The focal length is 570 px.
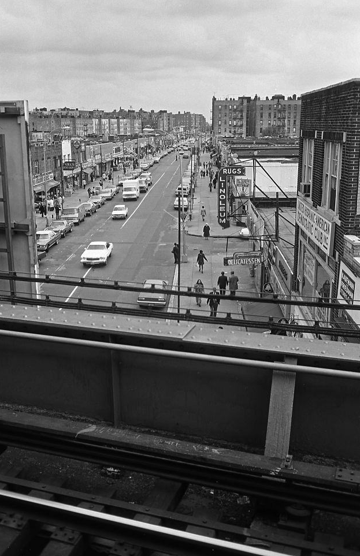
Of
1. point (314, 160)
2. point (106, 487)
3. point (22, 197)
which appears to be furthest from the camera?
point (314, 160)

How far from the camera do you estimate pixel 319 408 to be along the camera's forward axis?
5514 millimetres

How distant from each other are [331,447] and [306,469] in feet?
2.60

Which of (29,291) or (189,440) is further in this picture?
(29,291)

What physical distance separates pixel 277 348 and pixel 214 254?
114ft

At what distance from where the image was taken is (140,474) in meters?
5.45

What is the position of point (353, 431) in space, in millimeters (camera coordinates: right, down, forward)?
(1659, 1466, 5479)

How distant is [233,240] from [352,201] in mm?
32973

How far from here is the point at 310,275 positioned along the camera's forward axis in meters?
16.7

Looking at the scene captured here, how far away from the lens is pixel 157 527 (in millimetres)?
4263

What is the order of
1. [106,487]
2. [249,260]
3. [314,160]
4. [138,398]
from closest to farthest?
[106,487] < [138,398] < [314,160] < [249,260]

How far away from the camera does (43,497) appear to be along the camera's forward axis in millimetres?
4752

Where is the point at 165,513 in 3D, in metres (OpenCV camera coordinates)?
(-0.11, 1.86, 4.53)

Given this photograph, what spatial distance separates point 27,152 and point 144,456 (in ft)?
25.0

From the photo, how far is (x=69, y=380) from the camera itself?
20.9ft

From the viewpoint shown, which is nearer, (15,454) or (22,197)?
(15,454)

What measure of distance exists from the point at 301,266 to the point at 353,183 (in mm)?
6420

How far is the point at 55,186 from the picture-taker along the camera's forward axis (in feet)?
242

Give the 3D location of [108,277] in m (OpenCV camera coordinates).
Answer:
(-4.14, -0.03, 33.47)

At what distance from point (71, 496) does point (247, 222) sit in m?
34.3

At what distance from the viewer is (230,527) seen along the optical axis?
4.36m

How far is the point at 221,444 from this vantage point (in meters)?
5.86

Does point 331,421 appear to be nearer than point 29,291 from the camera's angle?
Yes
